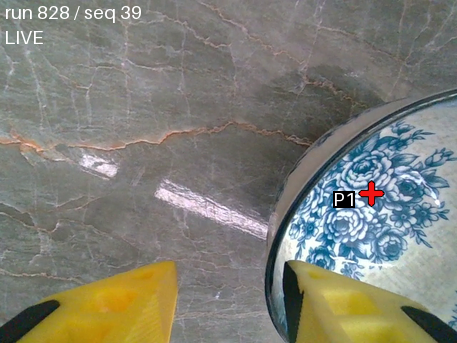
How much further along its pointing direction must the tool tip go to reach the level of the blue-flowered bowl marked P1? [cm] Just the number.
5.1
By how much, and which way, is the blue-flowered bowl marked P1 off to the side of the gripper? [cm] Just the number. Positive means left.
-7.0
